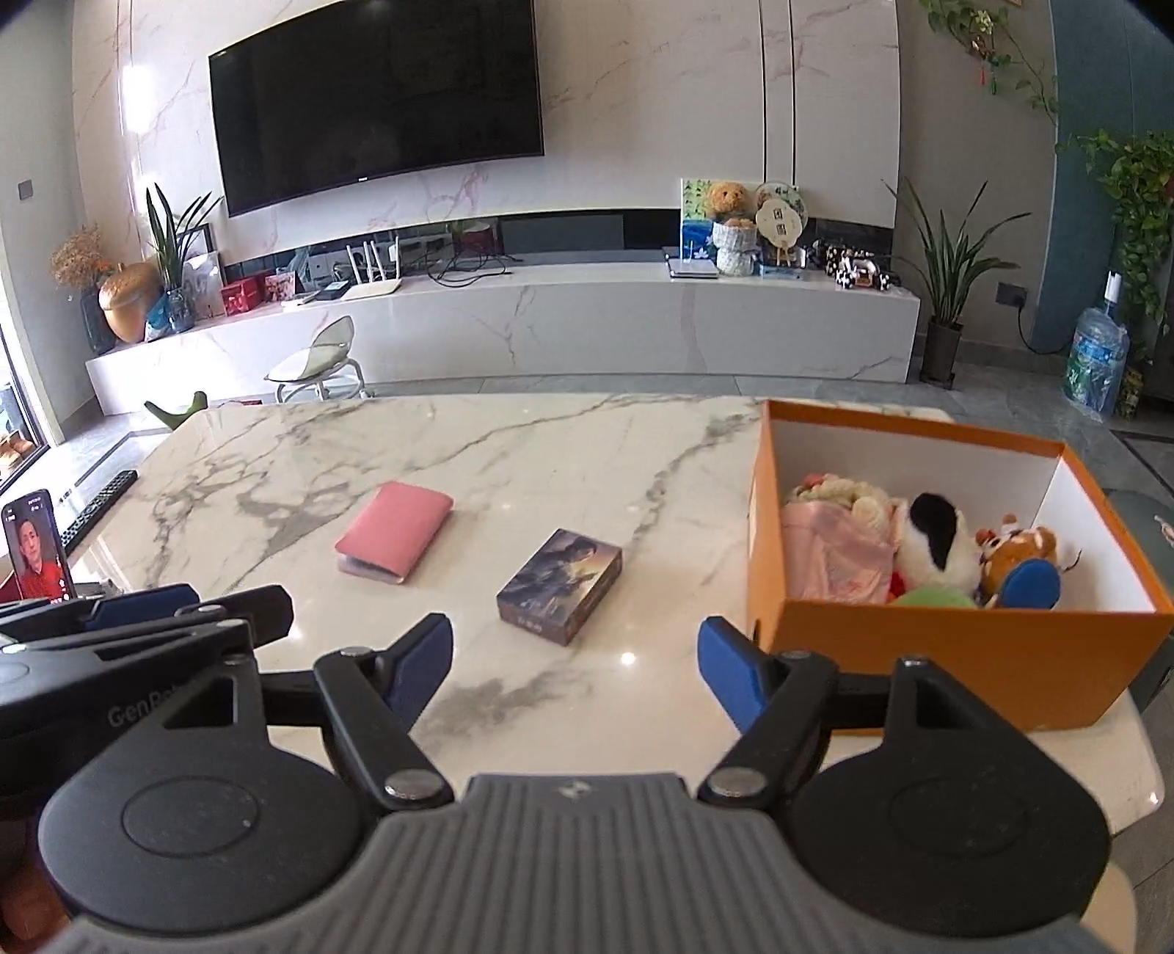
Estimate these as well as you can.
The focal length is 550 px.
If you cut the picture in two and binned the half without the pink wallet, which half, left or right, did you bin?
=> right
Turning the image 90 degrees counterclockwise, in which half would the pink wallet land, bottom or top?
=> bottom
